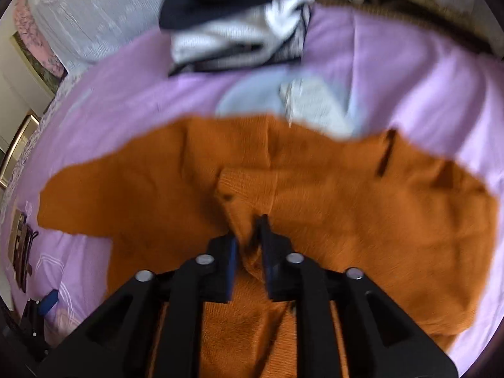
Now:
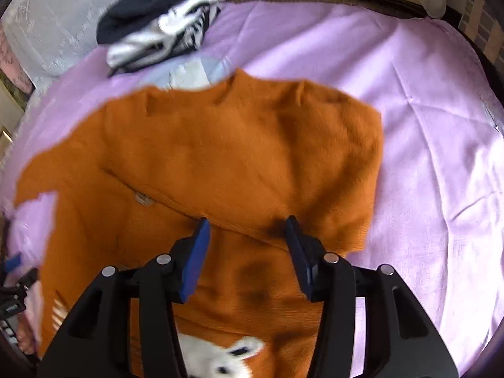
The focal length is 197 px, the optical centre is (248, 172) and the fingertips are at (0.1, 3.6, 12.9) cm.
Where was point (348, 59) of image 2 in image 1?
[465, 123]
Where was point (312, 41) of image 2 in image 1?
[436, 90]
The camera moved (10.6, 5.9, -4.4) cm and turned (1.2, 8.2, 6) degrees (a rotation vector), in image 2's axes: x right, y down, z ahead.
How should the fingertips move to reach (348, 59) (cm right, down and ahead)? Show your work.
Same point in image 1: (465, 123)
Lens distortion: too large to triangulate
Depth ~ 19.3 cm
Right of the camera ~ 12.6 cm
Down from the camera ~ -14.2 cm
Offset = (right, down, depth) - fingertips = (12.6, -14.2, 19.3) - (0.1, 3.6, 12.9) = (12.5, -17.8, 6.4) cm
Is that point where the fingertips would close? no
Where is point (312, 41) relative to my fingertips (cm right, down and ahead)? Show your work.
Same point in image 1: (436, 90)
Lens distortion: too large to triangulate
Depth ~ 21.4 cm
Right of the camera ~ 8.8 cm
Down from the camera ~ -17.8 cm
Offset = (right, down, depth) - fingertips = (8.8, -17.8, 21.4) - (0.1, 3.6, 12.9) = (8.7, -21.4, 8.5) cm
Is that point where the fingertips would close? no
